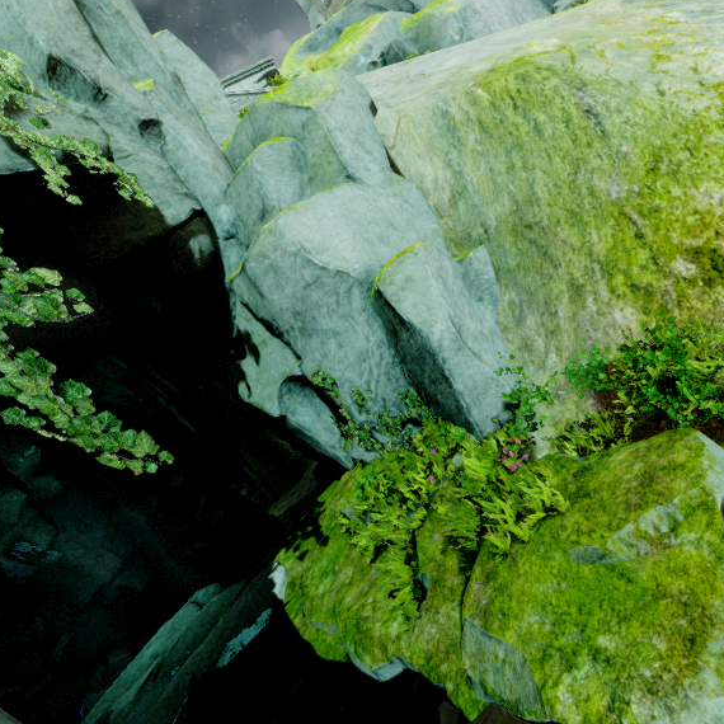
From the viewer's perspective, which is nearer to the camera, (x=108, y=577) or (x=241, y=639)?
(x=241, y=639)

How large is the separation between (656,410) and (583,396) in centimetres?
104

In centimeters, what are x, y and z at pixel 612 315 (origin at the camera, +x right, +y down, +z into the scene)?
(310, -57, 507)

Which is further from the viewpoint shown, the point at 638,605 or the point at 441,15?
the point at 441,15

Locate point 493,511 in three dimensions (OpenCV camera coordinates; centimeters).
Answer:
(133, 151, 406)

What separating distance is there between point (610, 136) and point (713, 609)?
5.14 meters

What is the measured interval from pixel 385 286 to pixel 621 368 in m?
3.09

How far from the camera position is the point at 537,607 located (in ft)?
10.2

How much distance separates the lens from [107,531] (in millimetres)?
20423

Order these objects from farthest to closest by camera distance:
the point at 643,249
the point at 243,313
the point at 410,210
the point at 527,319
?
the point at 243,313
the point at 410,210
the point at 527,319
the point at 643,249

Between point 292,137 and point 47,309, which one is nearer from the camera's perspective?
point 47,309

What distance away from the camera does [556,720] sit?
2.46 m

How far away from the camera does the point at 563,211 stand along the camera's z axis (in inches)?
213

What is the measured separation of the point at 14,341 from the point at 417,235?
5350 mm

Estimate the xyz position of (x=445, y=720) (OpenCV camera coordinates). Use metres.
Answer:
(0.83, 3.59, 3.92)

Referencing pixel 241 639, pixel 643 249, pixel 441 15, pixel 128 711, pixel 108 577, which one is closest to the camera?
pixel 643 249

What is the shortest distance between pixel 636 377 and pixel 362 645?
187 inches

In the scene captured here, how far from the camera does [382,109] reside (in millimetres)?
7169

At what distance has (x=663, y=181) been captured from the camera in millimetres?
4822

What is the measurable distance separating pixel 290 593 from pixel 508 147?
9390mm

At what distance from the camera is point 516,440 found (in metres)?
5.66

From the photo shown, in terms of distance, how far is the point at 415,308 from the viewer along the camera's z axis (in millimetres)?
5608

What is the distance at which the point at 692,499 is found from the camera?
2.93 meters
